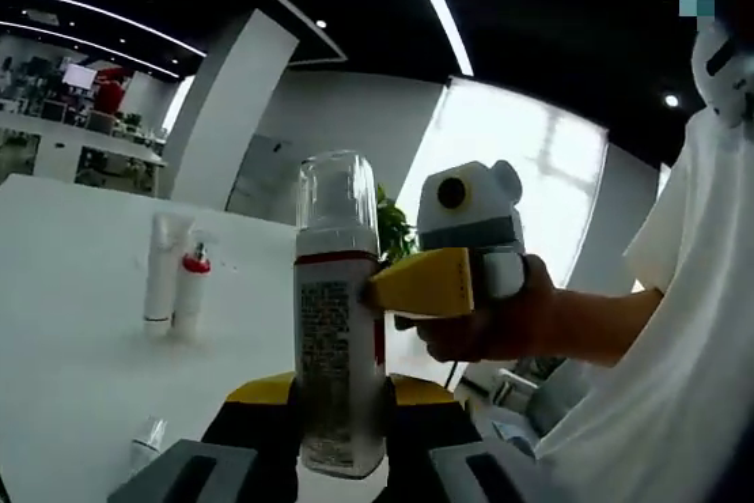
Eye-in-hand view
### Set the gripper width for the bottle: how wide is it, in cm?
3.1

